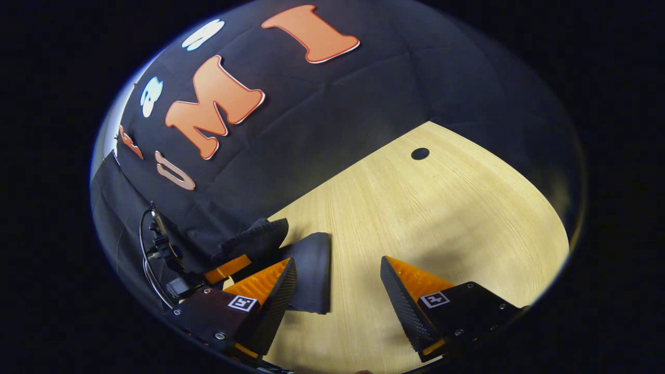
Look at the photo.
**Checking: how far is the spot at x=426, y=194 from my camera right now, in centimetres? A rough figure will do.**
Depth: 32 centimetres.

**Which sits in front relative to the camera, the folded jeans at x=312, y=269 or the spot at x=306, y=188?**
It looks like the folded jeans at x=312, y=269 is nearer.

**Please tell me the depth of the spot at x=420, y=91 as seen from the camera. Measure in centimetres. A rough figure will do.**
Approximately 38 centimetres.

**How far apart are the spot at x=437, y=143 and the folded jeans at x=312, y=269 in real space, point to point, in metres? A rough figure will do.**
Around 0.49 metres.

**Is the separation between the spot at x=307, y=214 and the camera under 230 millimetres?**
No.

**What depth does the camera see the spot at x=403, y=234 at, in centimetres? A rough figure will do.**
The camera is 29 centimetres from the spot at x=403, y=234.

